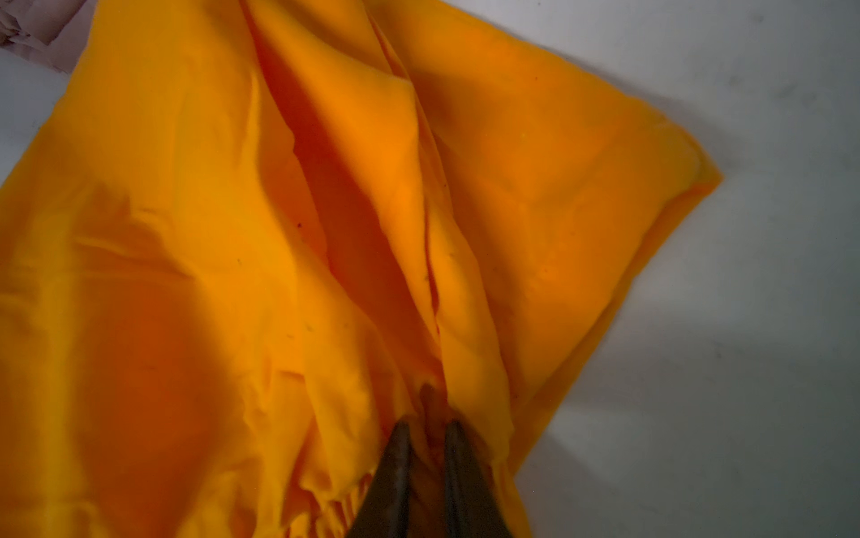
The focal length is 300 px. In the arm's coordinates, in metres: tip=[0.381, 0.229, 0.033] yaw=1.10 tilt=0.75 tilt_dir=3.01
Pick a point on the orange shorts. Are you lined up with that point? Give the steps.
Orange shorts: at (208, 232)
Going straight down, the gripper lands at: (425, 436)
Gap right in the image ≈ -0.079 m
Gap up in the image ≈ 0.064 m
Image right, in the arm's axes = (cos(yaw), sin(yaw)) = (cos(1.10), sin(1.10)) = (0.454, 0.891)
Image up, in the arm's axes = (-sin(yaw), cos(yaw)) = (-0.891, 0.454)
Move = gap right × image right + gap up × image up = -0.079 × (0.454, 0.891) + 0.064 × (-0.891, 0.454) = (-0.093, -0.041) m
Target = tip + move = (0.381, 0.229) + (-0.093, -0.041) = (0.288, 0.188) m
Distance to move = √((-0.093)² + (-0.041)²) = 0.102 m
Lined up (within 0.02 m)? 0.102 ≥ 0.02, so no
